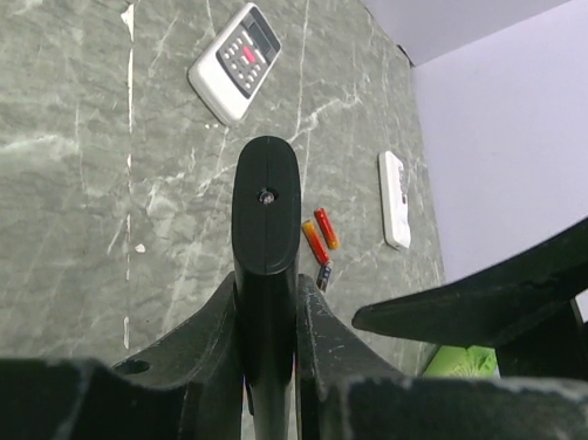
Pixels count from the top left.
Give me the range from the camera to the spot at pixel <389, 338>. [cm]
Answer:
53.0 cm
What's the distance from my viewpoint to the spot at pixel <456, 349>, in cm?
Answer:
58.6 cm
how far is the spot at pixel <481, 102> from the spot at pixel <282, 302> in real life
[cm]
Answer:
82.3 cm
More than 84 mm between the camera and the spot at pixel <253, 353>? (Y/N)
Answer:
Y
